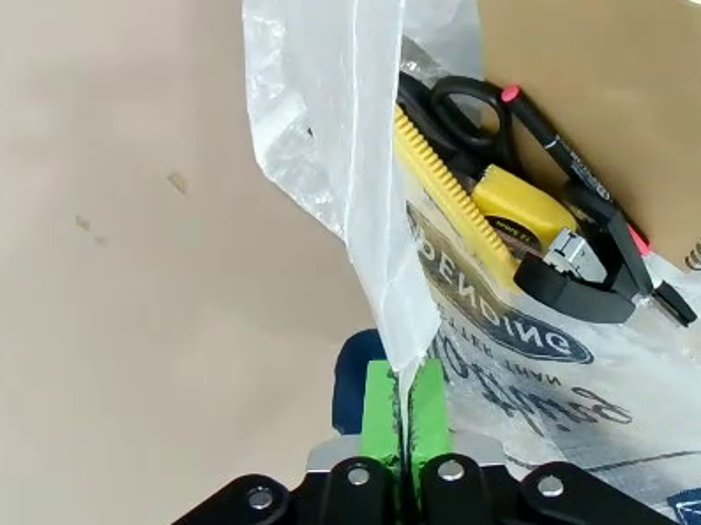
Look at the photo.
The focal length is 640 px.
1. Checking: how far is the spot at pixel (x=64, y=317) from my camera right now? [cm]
The camera is 35.2 centimetres from the spot at pixel (x=64, y=317).
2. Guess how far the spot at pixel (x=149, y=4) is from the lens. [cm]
The camera is 31.0 centimetres from the spot at pixel (x=149, y=4).
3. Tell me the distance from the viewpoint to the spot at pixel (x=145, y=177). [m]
Approximately 0.337 metres.
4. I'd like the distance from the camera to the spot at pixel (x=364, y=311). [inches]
Roughly 14.9 inches from the viewpoint.
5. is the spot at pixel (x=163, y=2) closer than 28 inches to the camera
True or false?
True.
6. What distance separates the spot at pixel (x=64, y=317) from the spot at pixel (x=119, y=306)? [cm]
Roughly 3.5 centimetres.
